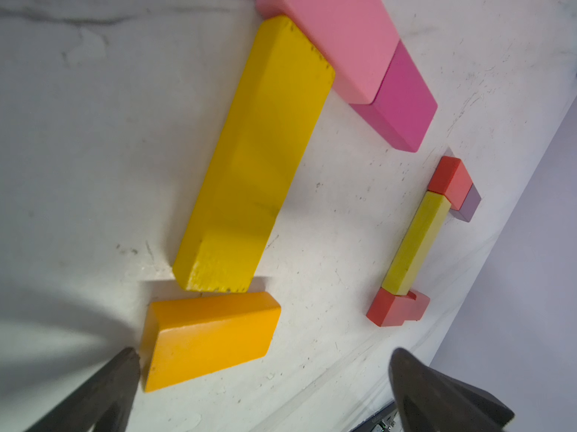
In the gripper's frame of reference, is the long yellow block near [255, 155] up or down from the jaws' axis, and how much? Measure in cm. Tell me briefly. Move the gripper 6.8 cm up.
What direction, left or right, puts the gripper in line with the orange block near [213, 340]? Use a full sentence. Relative to the gripper, the orange block near [213, 340] is on the left.
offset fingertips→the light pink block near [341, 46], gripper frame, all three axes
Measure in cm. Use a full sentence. The end effector reaches the light pink block near [341, 46] with its fingertips after moving 2.7 cm to the right, 10.0 cm up and 4.6 cm forward.
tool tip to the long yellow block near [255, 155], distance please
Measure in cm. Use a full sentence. Distance from the claw tips to the long yellow block near [255, 155] is estimated at 7.2 cm.
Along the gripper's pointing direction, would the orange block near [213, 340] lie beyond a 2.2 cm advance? no
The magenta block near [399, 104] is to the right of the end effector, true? yes
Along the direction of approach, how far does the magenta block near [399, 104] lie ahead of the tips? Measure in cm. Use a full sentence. Only counting the approach direction, the magenta block near [399, 104] is forward of the fingertip plane by 7.3 cm.
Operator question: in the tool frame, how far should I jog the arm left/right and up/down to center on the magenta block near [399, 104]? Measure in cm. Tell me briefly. It's 6.6 cm to the right and 8.0 cm up.
